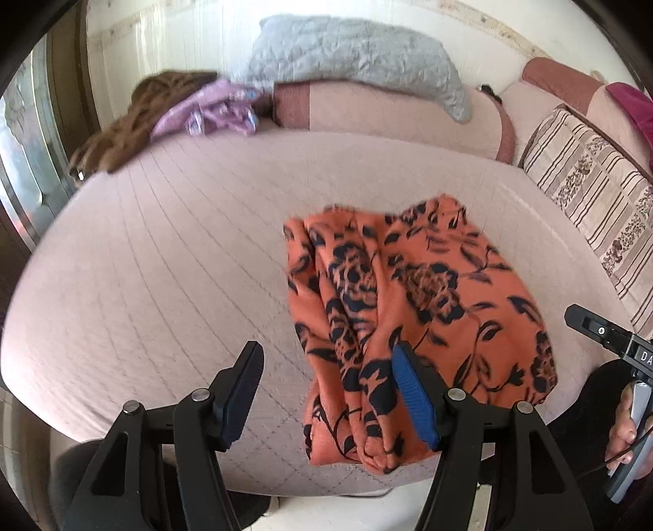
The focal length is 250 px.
Point <206, 184> has a depth from the camera of 12.9 inches.
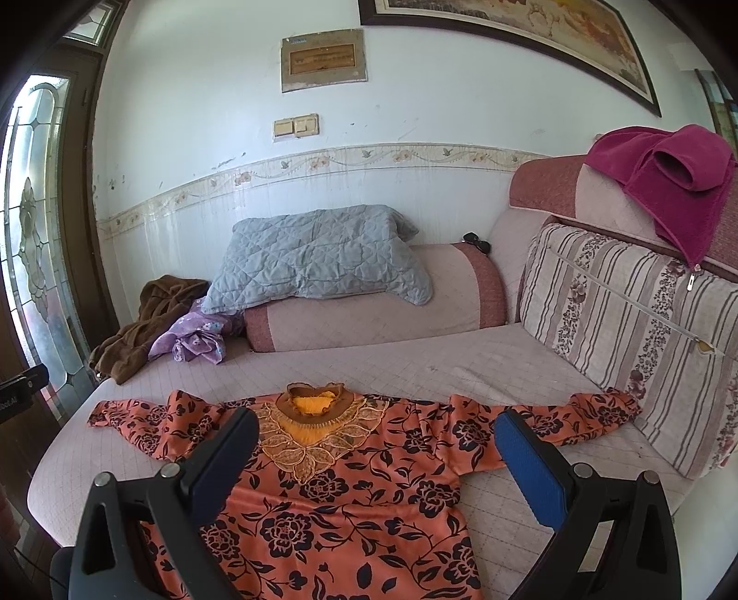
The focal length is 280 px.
Point <437, 374> has a depth from the camera of 23.2 inches.
